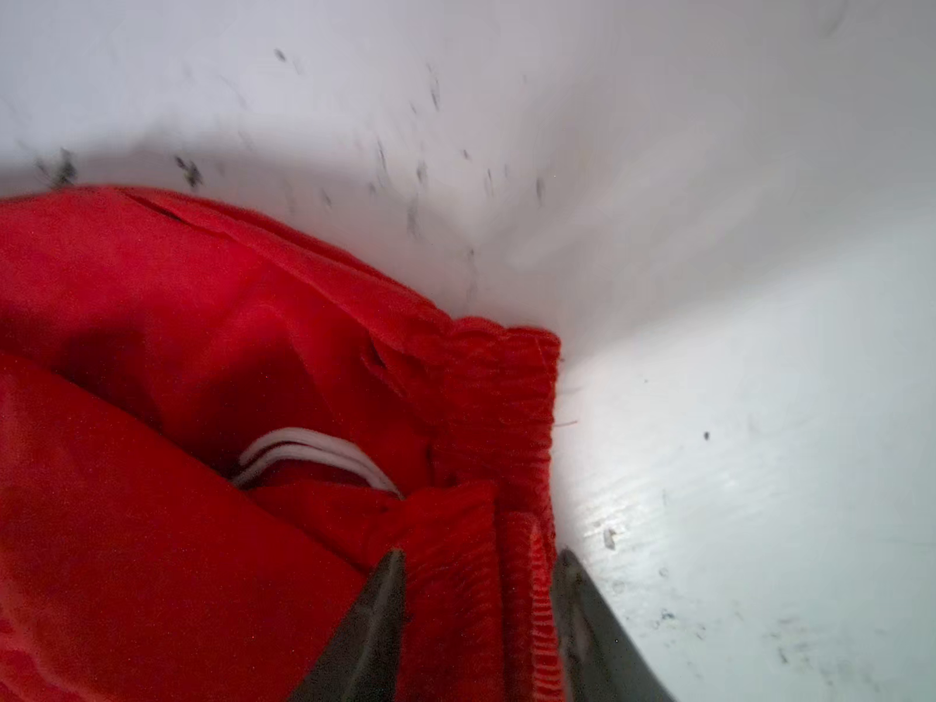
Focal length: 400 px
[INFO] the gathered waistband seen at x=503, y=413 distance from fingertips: 51 millimetres
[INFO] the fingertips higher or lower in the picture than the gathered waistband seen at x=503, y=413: lower
